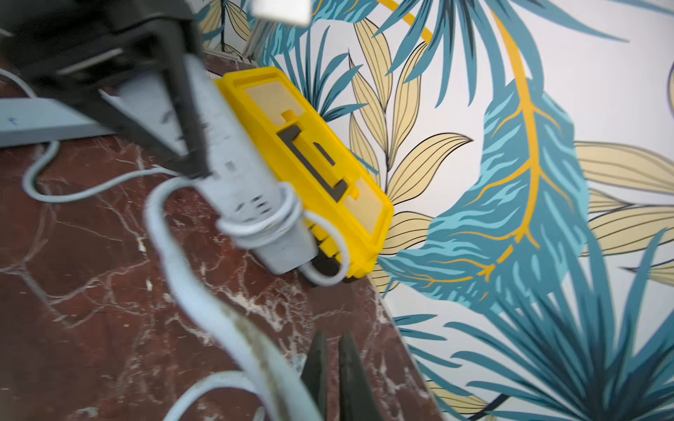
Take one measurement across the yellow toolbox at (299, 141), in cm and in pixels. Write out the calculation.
True size ≈ 33.3 cm
Opposite edges: (248, 70), (379, 252)
Size in the image = √((379 − 248)² + (252 − 70)²) = 224 px
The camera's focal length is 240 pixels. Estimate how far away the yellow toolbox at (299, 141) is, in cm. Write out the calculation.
Distance from the camera = focal length × true size / size in the image = 240 × 33.3 / 224 = 35.7 cm
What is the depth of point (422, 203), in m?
0.528
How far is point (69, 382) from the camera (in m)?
0.241
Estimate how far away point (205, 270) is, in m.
0.368
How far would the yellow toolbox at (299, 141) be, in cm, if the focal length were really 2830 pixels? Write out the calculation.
Distance from the camera = focal length × true size / size in the image = 2830 × 33.3 / 224 = 420.7 cm
